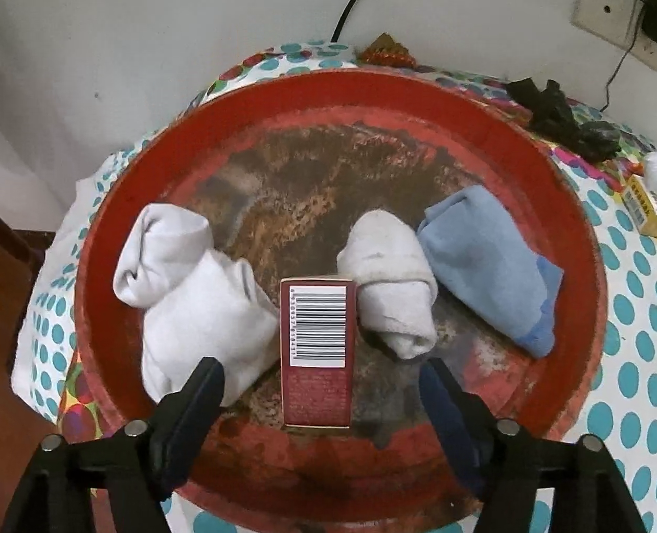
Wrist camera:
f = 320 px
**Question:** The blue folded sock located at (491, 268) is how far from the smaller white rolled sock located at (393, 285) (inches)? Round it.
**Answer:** Approximately 2 inches

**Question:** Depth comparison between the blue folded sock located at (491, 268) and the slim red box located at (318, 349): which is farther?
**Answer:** The blue folded sock

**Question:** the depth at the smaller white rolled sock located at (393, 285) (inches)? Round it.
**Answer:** Approximately 6 inches

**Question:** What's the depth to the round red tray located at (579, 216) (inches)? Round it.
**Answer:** Approximately 6 inches

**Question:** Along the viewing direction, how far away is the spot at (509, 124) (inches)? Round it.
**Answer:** Approximately 8 inches

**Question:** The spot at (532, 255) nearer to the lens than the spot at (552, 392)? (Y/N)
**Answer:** N

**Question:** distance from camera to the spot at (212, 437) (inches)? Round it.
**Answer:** Approximately 5 inches

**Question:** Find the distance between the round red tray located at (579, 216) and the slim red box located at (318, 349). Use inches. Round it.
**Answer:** Approximately 7 inches

